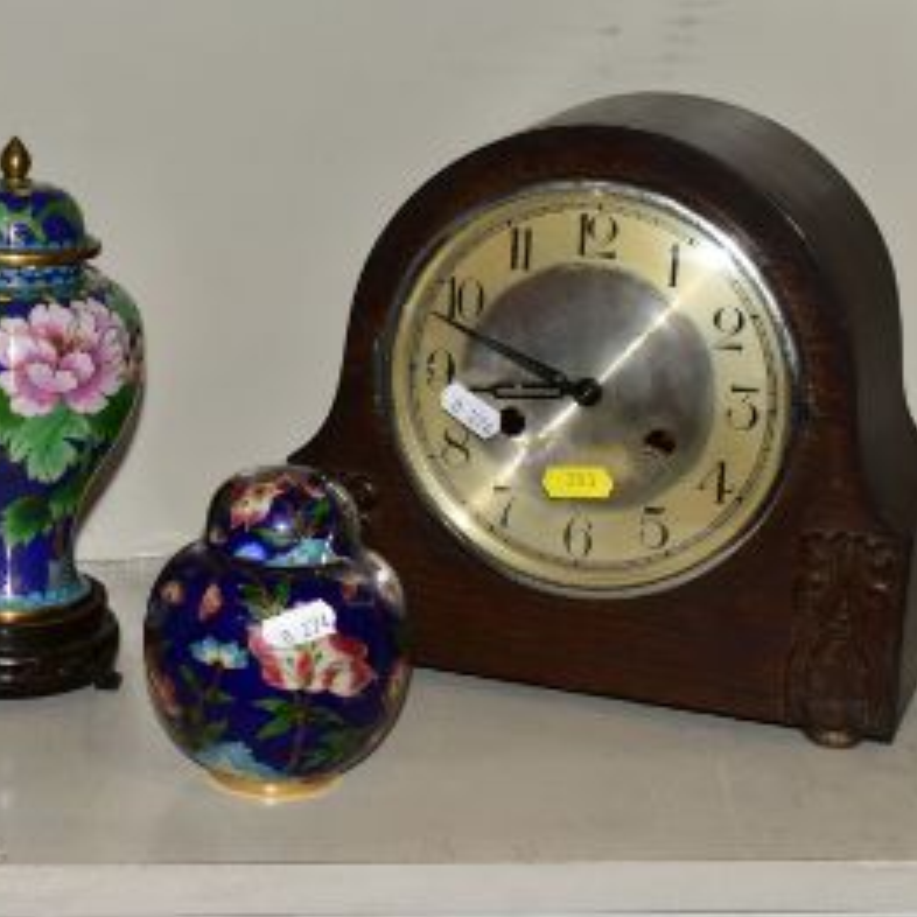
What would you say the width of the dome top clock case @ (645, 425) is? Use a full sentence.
The real-world width of the dome top clock case @ (645, 425) is close to 0.27 m.

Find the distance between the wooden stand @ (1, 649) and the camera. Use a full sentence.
Looking through the camera, the wooden stand @ (1, 649) is about 1.33 m away.

